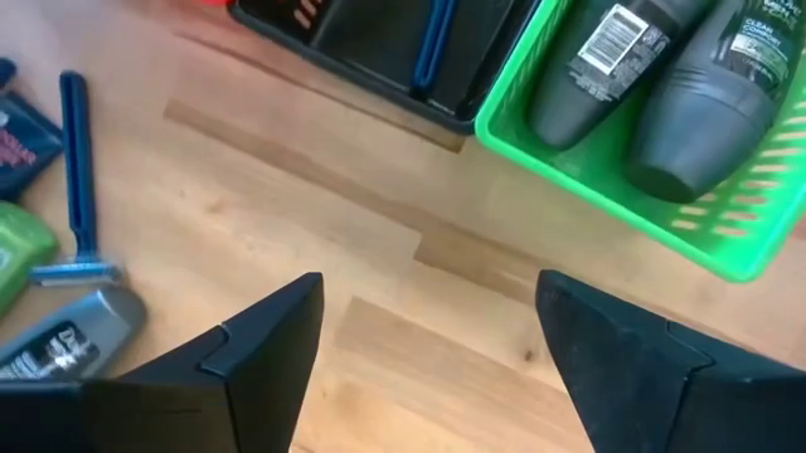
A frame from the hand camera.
Teleop check — nudging the hand 12 inches forward, would it still be short of the black basket at (357, 35)?
no
Looking at the wrist feed, should the fingers be moved up or down to point at the black basket at (357, 35)?
up
The green basket at (726, 230): how far in front of the fingers, along the direction the hand points, in inches?
2.1 inches
Which way, and how far, should the hand shift sideways to be centered on the black basket at (357, 35), in inches?
1.3 inches to the left
To grab the green basket at (726, 230), do I steer left or right?
right
